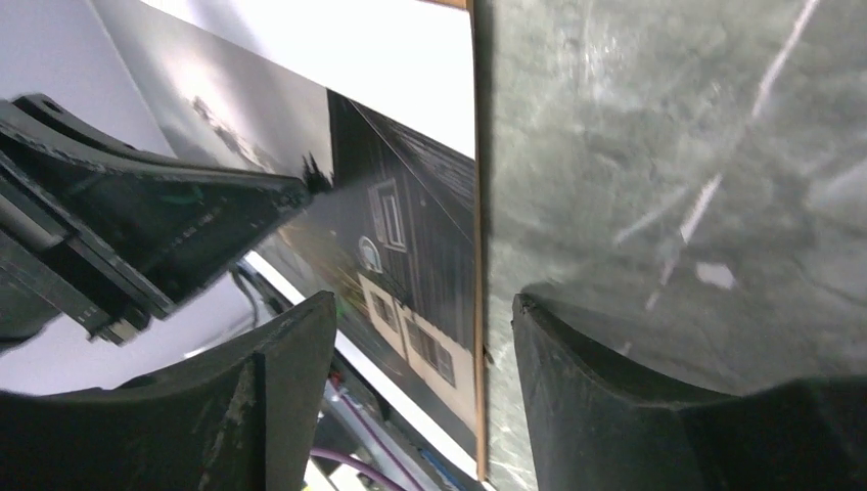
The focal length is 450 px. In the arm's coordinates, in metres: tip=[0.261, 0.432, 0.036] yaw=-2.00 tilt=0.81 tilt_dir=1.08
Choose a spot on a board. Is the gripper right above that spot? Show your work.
Board: pixel (377, 246)
Spot straight below the gripper: (469, 264)
Error right in the image ≈ -0.053 m
Error up in the image ≈ -0.030 m (measured parallel to the ground, though from here the point appears above the landing spot)
Image right, in the arm's axes = (cos(yaw), sin(yaw)) = (cos(-2.00), sin(-2.00)) = (-0.416, -0.909)
Image up, in the arm's axes = (-sin(yaw), cos(yaw)) = (0.909, -0.416)
Move = error right * image right + error up * image up = -0.053 * (-0.416, -0.909) + (-0.030) * (0.909, -0.416) = (-0.005, 0.061) m
Target = tip + move = (0.261, 0.432) + (-0.005, 0.061) = (0.256, 0.493) m
Length of the move = sqrt((-0.005)^2 + 0.061^2) = 0.061 m
Lined up (within 0.02 m)? 0.061 >= 0.02, so no
